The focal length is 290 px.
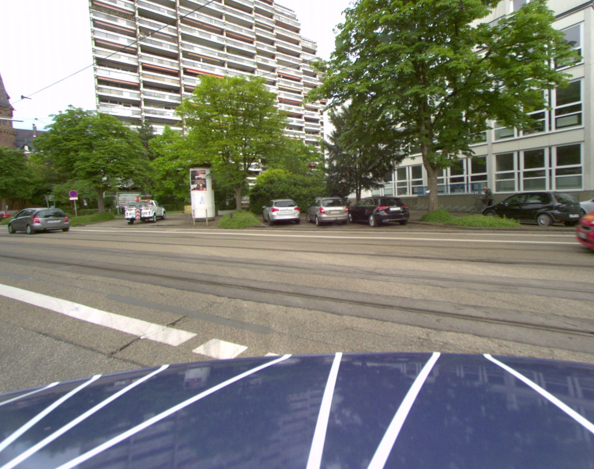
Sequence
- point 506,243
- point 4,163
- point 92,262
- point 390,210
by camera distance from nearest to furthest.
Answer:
1. point 506,243
2. point 92,262
3. point 390,210
4. point 4,163

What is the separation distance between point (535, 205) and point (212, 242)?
12.7 metres

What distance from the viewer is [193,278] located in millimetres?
6462

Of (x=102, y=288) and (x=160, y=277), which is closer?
(x=102, y=288)

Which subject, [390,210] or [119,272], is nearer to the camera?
[119,272]

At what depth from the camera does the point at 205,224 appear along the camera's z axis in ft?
67.7

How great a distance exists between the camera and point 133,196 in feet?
136

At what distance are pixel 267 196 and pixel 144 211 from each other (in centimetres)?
930

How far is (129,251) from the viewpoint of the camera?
35.5 ft

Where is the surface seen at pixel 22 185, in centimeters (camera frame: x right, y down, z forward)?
(-3849, -735, 4741)

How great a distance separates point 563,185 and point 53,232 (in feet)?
108

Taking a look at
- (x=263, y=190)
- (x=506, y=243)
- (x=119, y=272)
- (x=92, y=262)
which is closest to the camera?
(x=119, y=272)

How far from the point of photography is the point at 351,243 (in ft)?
31.6

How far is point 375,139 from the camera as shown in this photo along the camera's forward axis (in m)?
15.3

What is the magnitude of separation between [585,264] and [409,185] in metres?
21.6

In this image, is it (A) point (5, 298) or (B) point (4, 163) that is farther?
(B) point (4, 163)

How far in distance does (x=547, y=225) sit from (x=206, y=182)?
20.0 meters

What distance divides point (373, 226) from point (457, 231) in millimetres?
3648

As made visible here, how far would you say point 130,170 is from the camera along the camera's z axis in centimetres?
3097

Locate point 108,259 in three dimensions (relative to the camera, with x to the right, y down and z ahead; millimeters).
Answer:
(-5413, 670, 9596)

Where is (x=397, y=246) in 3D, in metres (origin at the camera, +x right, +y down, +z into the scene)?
(3.10, 0.37, 8.47)

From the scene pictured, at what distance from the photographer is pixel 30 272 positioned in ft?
27.3

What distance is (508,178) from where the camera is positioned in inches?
769
